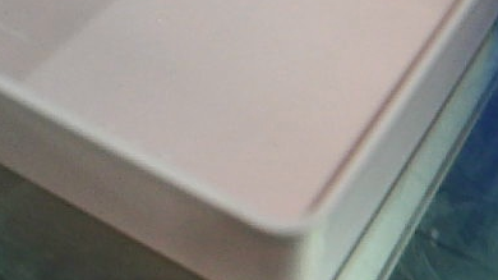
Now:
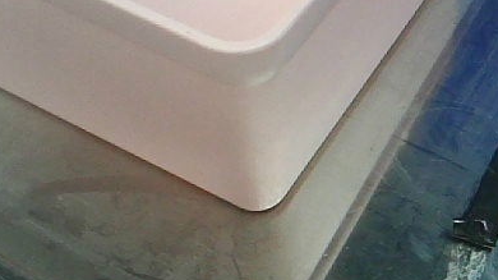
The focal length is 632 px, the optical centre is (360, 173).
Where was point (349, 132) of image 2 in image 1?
[379, 230]
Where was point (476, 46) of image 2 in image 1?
out of view
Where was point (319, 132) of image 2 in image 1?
[351, 238]
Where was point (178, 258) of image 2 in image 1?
out of view
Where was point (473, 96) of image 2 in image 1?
out of view
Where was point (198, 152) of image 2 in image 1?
[234, 271]
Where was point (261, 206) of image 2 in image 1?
out of view
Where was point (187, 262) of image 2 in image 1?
out of view
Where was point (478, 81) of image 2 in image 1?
out of view
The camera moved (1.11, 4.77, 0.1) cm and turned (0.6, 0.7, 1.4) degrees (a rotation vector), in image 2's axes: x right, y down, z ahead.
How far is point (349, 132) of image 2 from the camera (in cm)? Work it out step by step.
In image 1: (379, 230)
Lens distortion: small
With the camera's turn undone = (379, 230) rotated by (-0.6, -0.7, -1.4) degrees = (373, 236)
Disparity in y = 236 − 132 = 104 px
Pixels from centre = 236 − 173 = 63 px
Depth = (focal length × move down − pixels from centre × move ahead) / disparity = (632 × 4.77 − 63 × 0.1) / 104 = (3014.64 − 6.3) / 104 = 3008.34 / 104 = 28.9 cm
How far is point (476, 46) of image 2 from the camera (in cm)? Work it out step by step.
In image 1: out of view, so can't triangulate
Depth ≈ 32.8 cm
